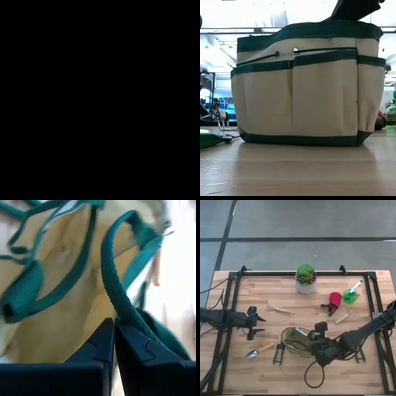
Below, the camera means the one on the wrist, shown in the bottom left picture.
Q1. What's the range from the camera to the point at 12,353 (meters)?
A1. 0.205 meters

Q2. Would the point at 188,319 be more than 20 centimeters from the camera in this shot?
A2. Yes

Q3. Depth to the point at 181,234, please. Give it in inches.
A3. 18.2 inches

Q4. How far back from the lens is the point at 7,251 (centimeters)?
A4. 23.1 centimeters

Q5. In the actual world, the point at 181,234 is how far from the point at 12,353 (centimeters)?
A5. 47.2 centimeters

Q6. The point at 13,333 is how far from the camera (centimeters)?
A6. 20.7 centimeters

